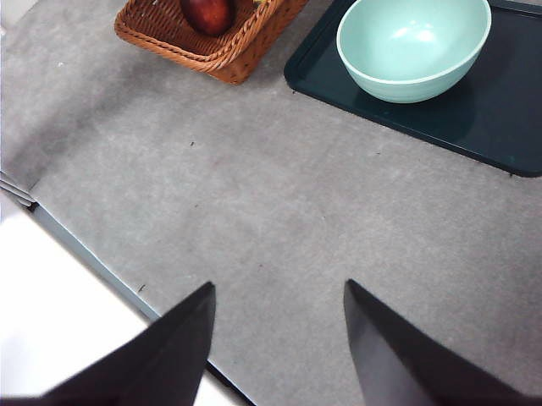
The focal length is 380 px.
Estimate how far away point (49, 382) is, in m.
0.34
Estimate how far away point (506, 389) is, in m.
0.07
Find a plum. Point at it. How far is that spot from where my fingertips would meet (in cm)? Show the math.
Where the fingertips would meet: at (280, 293), depth ≈ 12.3 cm
Plum: at (208, 13), depth ≈ 42.8 cm
Ahead = object depth - fingertip depth = 42.8 - 12.3 = 30.5 cm
Right of the fingertips ≈ -7.8 cm
Down from the fingertips ≈ -24.1 cm
Total distance = sqrt(ahead^2 + right^2 + down^2) = sqrt(30.5^2 + (-7.8)^2 + (-24.1)^2) = 39.6 cm
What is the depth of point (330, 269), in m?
0.31
